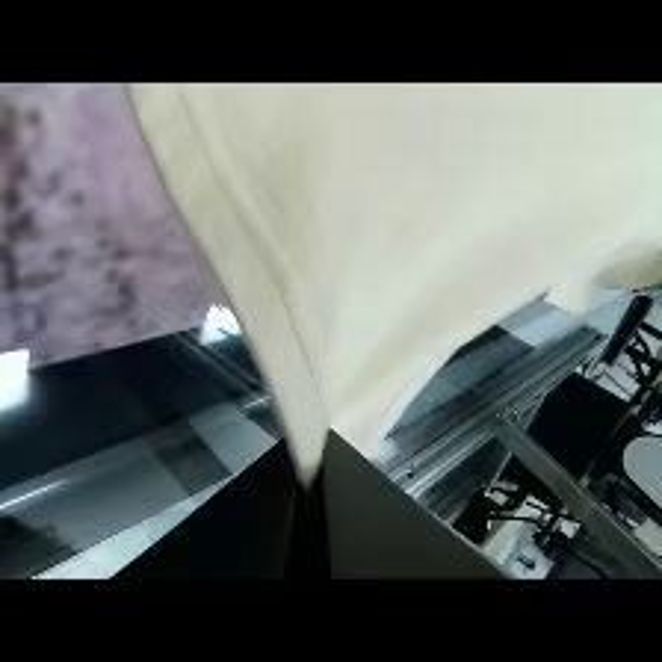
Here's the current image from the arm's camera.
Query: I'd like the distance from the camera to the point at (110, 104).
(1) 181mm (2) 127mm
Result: 1
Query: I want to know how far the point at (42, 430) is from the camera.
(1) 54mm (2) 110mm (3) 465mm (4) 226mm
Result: 4
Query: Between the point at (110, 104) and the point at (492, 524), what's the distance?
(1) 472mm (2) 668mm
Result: 2
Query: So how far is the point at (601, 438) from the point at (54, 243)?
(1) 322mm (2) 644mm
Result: 2
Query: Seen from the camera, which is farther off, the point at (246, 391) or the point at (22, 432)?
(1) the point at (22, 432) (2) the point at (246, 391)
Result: 2
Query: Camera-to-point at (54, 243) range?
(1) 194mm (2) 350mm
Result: 1
